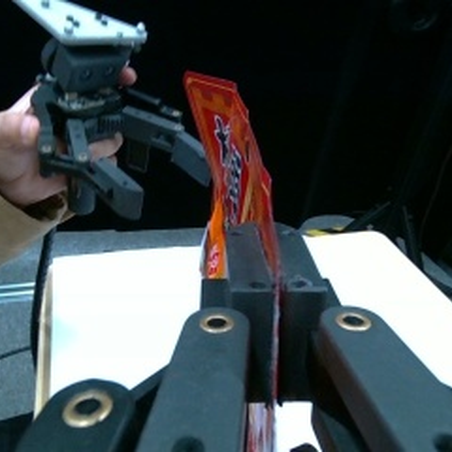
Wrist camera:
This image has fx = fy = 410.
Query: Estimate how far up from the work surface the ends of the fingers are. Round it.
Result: about 33 centimetres
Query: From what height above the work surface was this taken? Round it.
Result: about 40 centimetres
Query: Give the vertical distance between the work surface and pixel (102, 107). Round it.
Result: about 29 centimetres
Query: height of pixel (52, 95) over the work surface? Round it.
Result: about 29 centimetres
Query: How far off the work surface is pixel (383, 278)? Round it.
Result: about 0 centimetres
